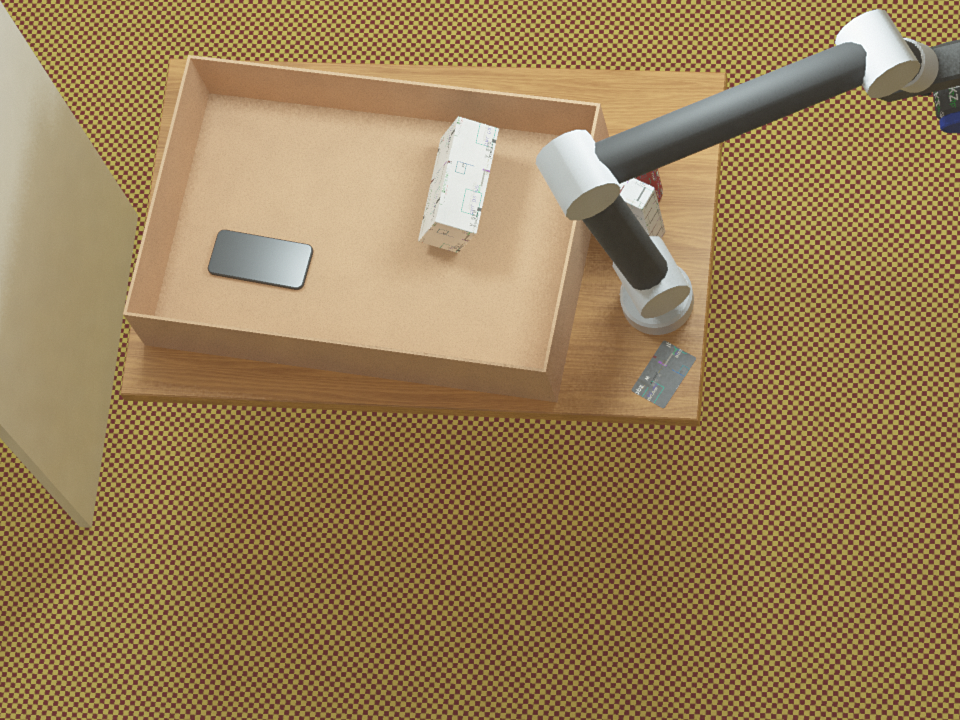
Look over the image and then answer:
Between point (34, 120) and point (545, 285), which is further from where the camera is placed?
point (34, 120)

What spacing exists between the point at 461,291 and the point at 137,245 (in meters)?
0.978

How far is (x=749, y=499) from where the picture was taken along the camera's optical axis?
16.127 feet

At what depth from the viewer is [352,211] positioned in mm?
4493

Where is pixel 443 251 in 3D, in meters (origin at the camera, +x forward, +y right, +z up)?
(4.450, -0.051, 0.153)

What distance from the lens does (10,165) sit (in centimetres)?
460.2

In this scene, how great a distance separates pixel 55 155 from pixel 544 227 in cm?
83.3

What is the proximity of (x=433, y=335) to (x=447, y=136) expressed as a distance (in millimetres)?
282

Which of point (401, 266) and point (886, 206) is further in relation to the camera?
point (886, 206)

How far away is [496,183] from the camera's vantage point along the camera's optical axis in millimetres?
4474

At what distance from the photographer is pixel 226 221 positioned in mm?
4518

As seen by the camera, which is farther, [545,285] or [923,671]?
[923,671]

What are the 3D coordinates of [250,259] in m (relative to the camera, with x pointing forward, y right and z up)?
(4.482, -0.326, 0.143)

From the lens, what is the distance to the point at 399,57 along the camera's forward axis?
207.93 inches

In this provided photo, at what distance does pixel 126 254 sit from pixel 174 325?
33.77 inches

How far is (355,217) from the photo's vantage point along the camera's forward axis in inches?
176.75

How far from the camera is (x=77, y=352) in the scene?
495.6cm
